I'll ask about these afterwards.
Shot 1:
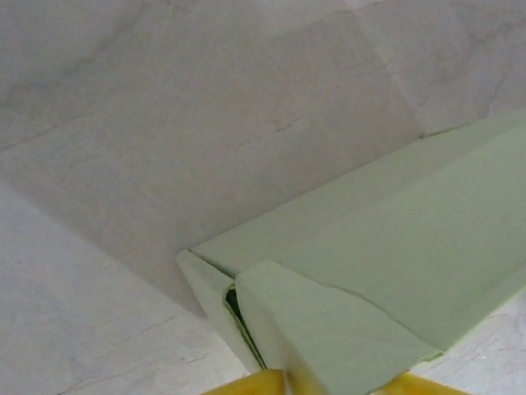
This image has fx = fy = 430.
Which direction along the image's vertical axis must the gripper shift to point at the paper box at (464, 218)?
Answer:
up
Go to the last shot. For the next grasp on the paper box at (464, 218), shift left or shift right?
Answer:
right
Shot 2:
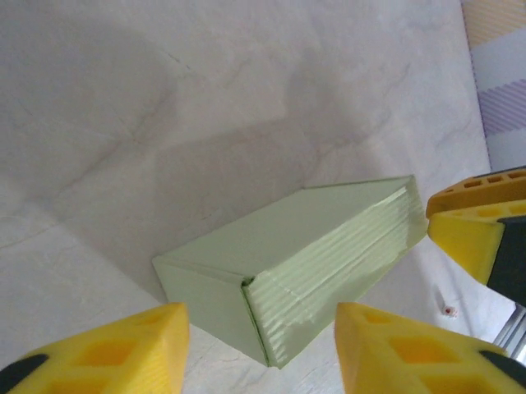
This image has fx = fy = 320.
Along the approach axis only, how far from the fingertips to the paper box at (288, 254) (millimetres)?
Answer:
51 mm
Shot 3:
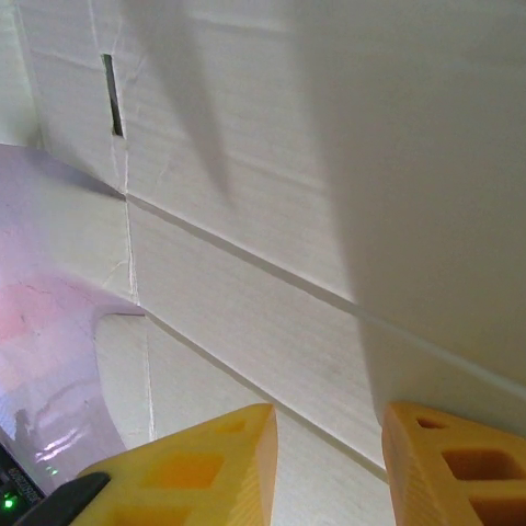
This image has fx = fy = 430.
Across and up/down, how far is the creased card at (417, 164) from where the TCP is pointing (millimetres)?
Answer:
14 mm right / 56 mm up
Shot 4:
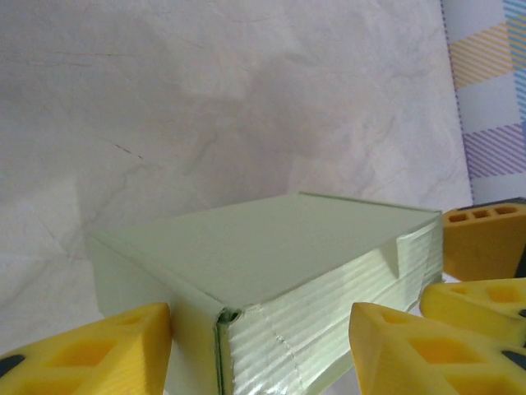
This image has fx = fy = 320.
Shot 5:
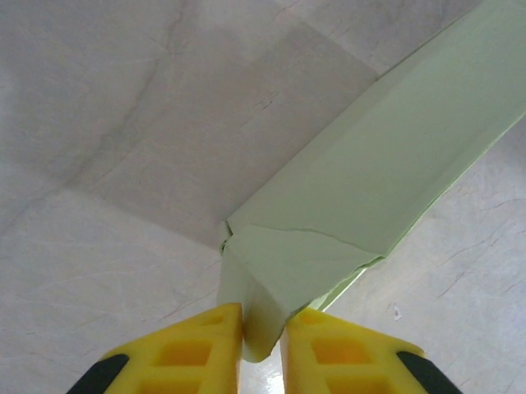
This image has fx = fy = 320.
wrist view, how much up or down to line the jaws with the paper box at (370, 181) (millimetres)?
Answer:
31 mm up
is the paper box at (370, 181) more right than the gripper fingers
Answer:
yes
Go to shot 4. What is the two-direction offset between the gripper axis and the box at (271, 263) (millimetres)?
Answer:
4 mm right / 5 mm up
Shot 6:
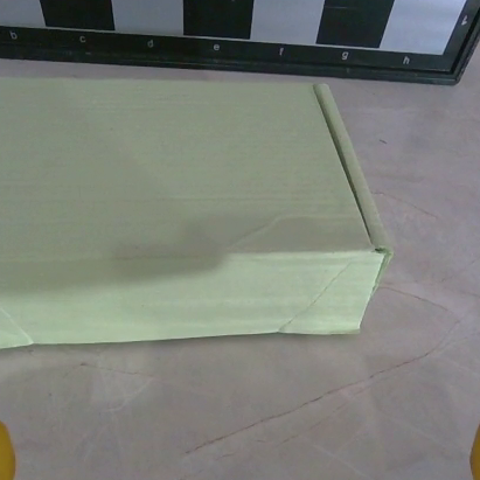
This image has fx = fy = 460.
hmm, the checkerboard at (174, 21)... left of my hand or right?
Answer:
left
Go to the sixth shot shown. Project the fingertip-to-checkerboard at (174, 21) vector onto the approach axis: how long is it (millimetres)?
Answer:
232 mm
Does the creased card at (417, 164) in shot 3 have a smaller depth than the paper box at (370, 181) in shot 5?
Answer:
yes
